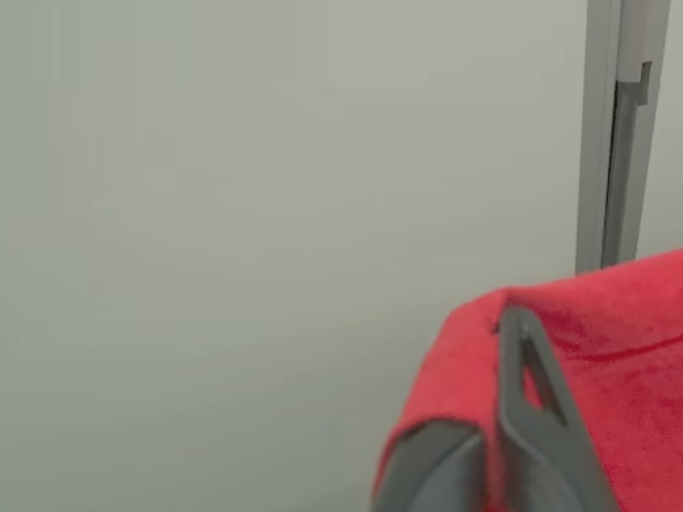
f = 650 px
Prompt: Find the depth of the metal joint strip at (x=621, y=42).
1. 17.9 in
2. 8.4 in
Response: 1

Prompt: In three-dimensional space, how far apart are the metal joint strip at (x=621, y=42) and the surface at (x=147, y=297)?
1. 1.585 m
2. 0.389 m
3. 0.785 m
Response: 2

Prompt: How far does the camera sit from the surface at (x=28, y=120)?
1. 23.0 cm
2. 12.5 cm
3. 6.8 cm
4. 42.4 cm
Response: 4

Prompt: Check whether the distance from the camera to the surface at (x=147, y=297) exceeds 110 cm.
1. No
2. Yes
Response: 1

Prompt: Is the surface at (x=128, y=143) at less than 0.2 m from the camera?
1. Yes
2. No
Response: 2

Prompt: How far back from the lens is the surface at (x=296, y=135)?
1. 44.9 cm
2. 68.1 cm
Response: 1

